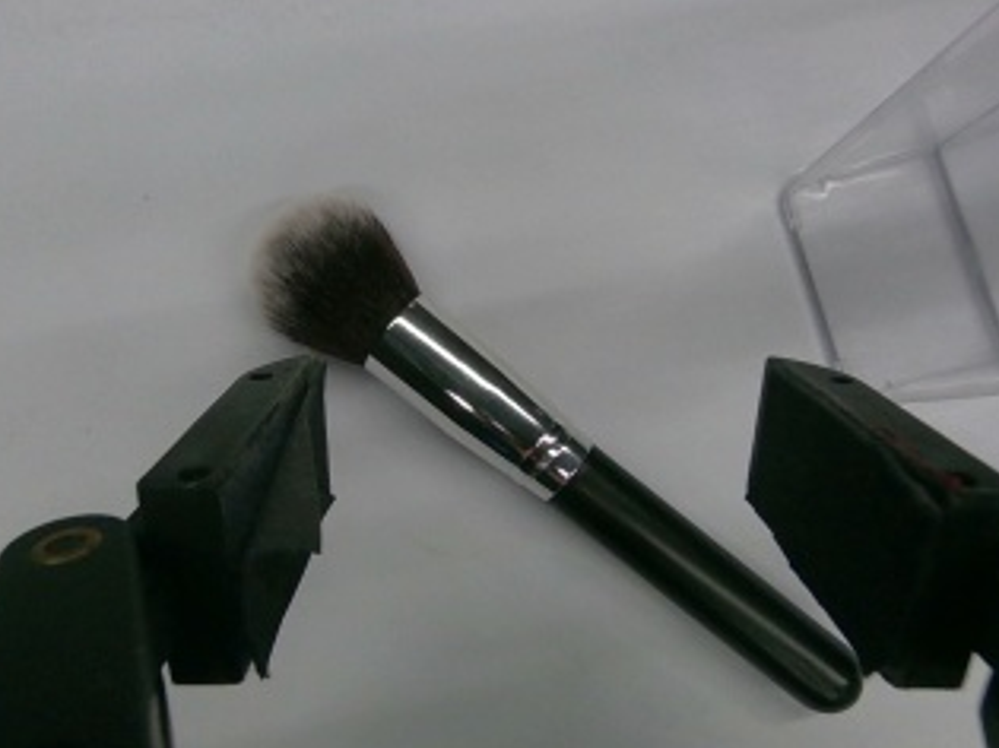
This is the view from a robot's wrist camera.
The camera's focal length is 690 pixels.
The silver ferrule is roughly two centimetres across.
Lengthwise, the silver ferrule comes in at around five centimetres.
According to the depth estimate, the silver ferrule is fifteen centimetres from the camera.
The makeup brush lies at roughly fifteen centimetres from the camera.
